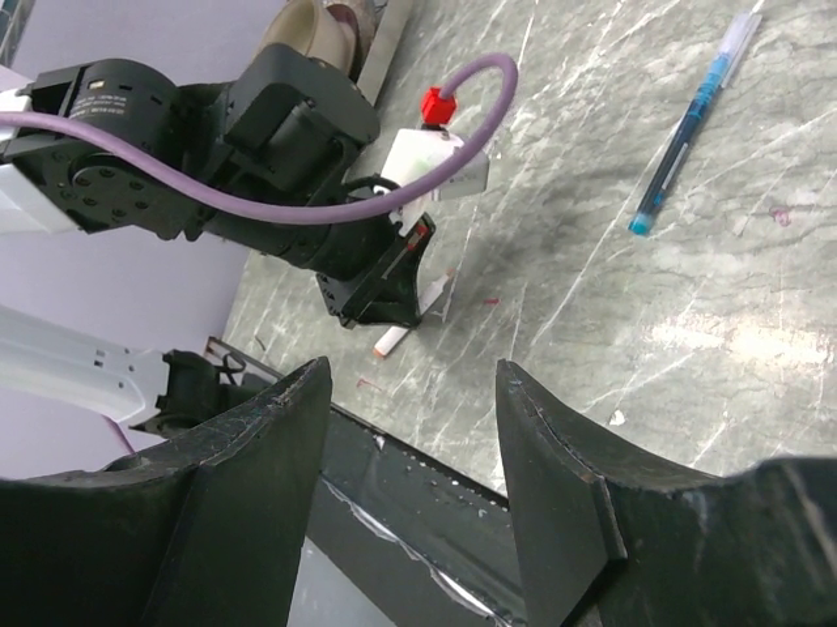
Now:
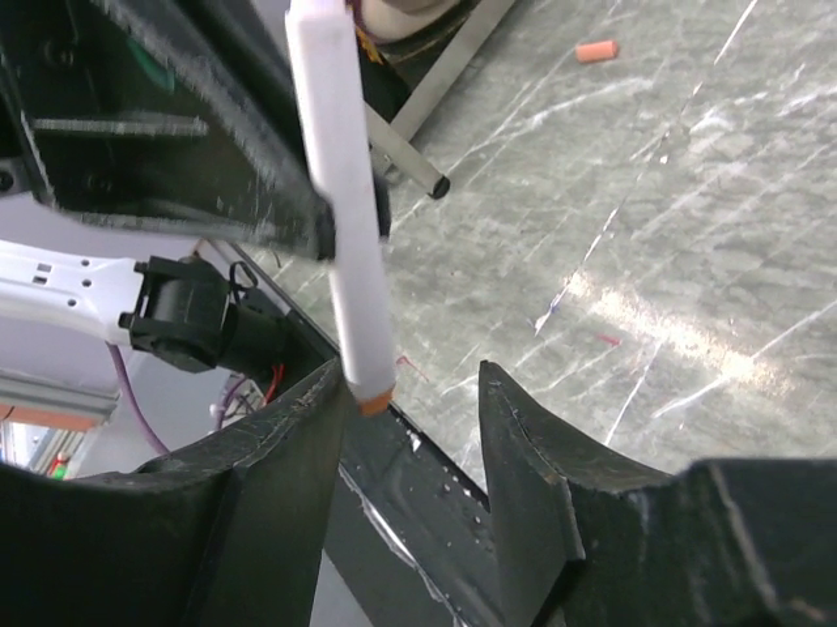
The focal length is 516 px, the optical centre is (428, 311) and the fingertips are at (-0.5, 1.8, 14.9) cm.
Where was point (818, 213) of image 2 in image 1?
[598, 152]
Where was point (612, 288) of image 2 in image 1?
[486, 262]
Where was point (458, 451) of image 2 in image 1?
[411, 435]
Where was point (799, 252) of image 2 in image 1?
[593, 184]
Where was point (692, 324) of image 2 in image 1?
[541, 265]
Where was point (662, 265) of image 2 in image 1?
[513, 231]
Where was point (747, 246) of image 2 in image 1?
[562, 193]
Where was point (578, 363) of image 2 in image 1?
[476, 328]
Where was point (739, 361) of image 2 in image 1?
[575, 277]
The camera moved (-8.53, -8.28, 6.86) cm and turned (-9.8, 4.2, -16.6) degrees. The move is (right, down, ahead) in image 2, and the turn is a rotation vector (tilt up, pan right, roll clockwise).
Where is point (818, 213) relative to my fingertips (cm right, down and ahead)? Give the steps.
Same point in image 1: (598, 152)
Lens distortion: small
With the camera's turn undone = (598, 152) rotated by (9.8, -4.2, 16.6) degrees = (619, 109)
Shift in x = 619 - 818 = -199 px
Pixels from centre = 619 - 428 = 191 px
Depth = (focal length · move right - pixels from centre · move ahead) / shift = (516 · (-8.53) - 191 · 6.86) / (-199) = (-4401.48 - 1310.26) / (-199) = -5711.74 / (-199) = 28.7 cm
Right of the camera ≈ 22.0 cm
Down from the camera ≈ -5.5 cm
From the fingertips = (right, down, depth) - fingertips = (22.0, -5.5, 28.7) - (-0.5, 1.8, 14.9) = (22.5, -7.3, 13.8) cm
Would closing now pinch that exact spot? no
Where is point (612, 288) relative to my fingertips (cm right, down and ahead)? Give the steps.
Same point in image 1: (486, 262)
Lens distortion: small
With the camera's turn undone = (486, 262) rotated by (9.8, -4.2, 16.6) degrees = (474, 186)
Shift in x = 474 - 612 = -138 px
Pixels from centre = 474 - 428 = 46 px
Depth = (focal length · move right - pixels from centre · move ahead) / shift = (516 · (-8.53) - 46 · 6.86) / (-138) = (-4401.48 - 315.56) / (-138) = -4717.04 / (-138) = 34.2 cm
Right of the camera = (x - centre x) · depth / focal length = (612 - 428) · 34.2 / 516 = 12.2 cm
Down from the camera = (y - centre y) · depth / focal length = (288 - 311) · 34.2 / 516 = -1.5 cm
From the fingertips = (right, down, depth) - fingertips = (12.2, -1.5, 34.2) - (-0.5, 1.8, 14.9) = (12.7, -3.3, 19.3) cm
Would closing now pinch that exact spot? no
